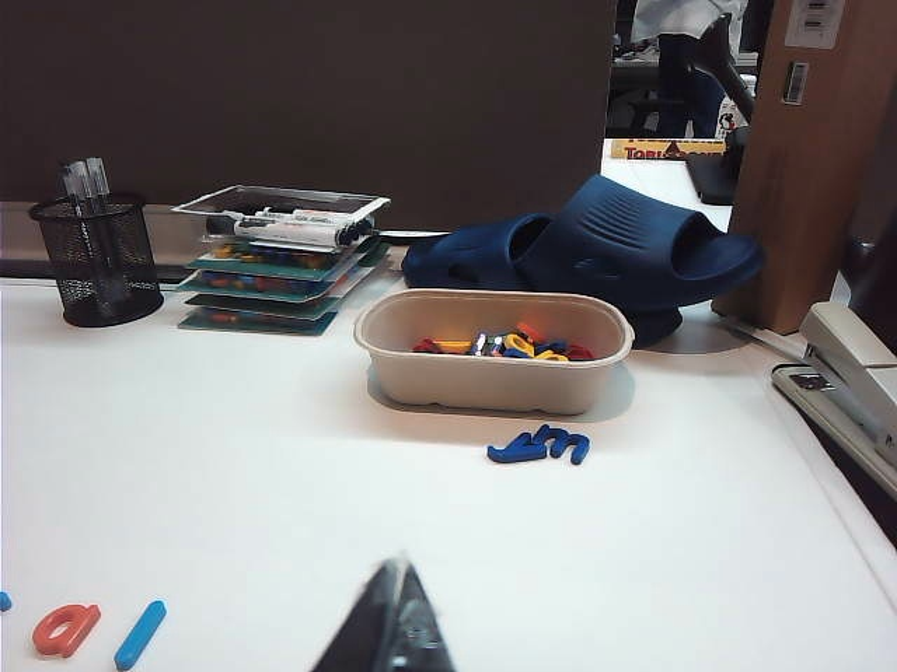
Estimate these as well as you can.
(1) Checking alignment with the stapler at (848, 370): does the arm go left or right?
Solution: right
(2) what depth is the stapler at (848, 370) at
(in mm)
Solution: about 393 millimeters
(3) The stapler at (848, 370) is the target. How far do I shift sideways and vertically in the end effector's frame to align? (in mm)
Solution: 244 millimeters to the right / 143 millimeters down
